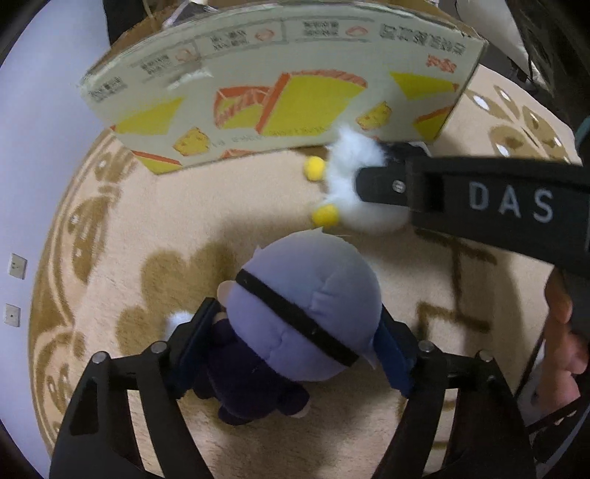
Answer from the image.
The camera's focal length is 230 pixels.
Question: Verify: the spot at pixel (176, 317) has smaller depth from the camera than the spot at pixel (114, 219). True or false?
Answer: true

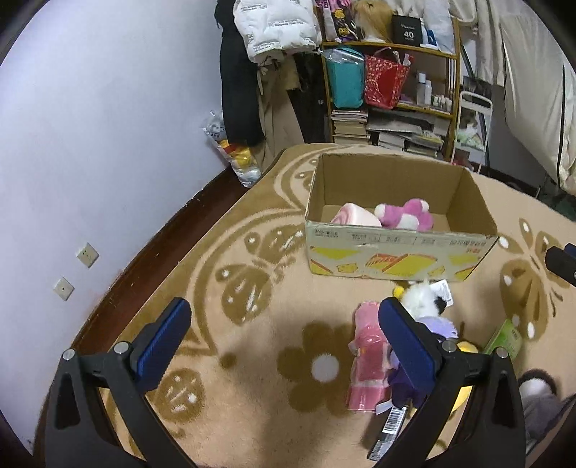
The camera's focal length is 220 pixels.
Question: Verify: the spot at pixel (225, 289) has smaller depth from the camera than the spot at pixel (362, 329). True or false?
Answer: false

